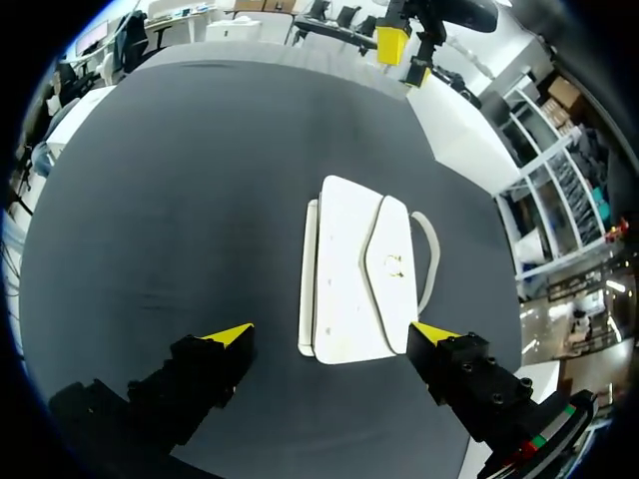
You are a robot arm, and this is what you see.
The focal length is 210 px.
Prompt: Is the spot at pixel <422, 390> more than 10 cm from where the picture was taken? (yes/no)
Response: Yes.

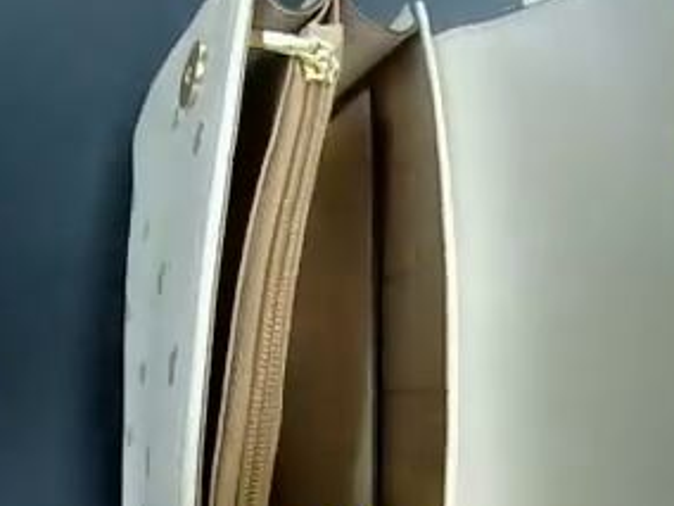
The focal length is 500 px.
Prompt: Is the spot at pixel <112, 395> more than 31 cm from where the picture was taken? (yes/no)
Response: No.

